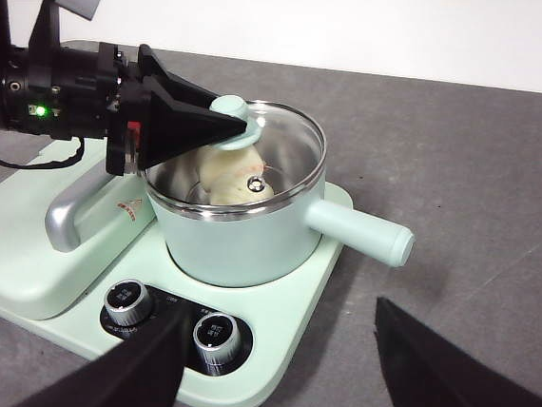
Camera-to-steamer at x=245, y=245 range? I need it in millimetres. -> About 333 millimetres
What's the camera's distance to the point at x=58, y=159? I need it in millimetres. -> About 484 millimetres
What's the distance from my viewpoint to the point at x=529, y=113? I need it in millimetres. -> About 633 millimetres
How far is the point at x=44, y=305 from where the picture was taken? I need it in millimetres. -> About 348 millimetres
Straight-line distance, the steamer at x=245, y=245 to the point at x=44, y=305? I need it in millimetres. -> About 170 millimetres
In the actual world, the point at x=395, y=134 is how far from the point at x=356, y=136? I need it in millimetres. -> About 56 millimetres
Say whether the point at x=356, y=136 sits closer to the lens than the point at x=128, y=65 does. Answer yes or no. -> No
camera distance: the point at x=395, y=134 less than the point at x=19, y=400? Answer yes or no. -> No
